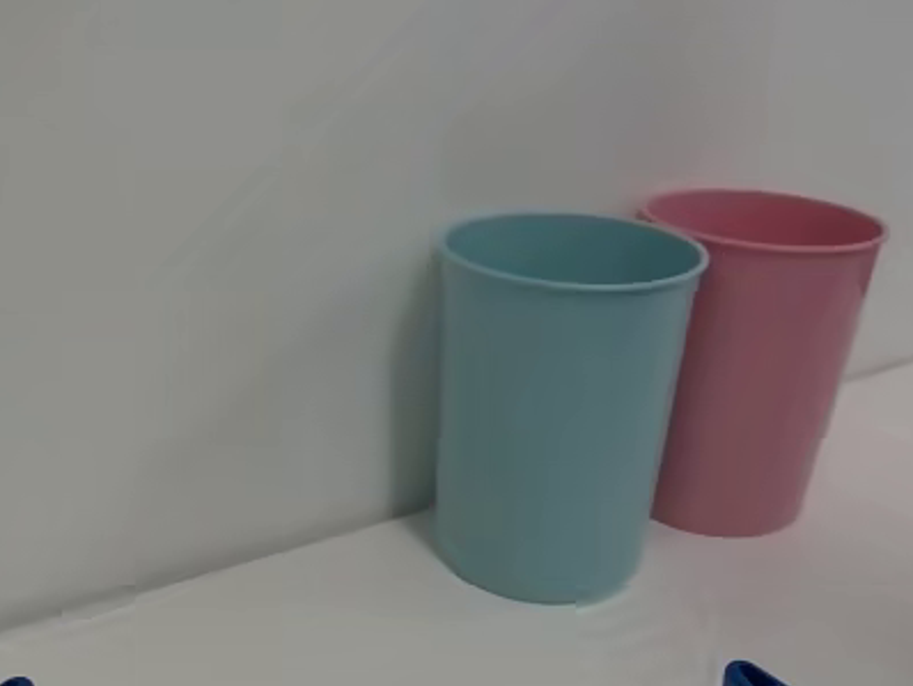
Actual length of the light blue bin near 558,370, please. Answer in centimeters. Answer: 26.5 cm
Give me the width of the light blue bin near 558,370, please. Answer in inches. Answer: 5.6 in
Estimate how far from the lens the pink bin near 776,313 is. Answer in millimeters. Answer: 587 mm
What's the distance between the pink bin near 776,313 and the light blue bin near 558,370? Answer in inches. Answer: 6.9 in
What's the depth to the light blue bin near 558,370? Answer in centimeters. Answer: 51.8 cm
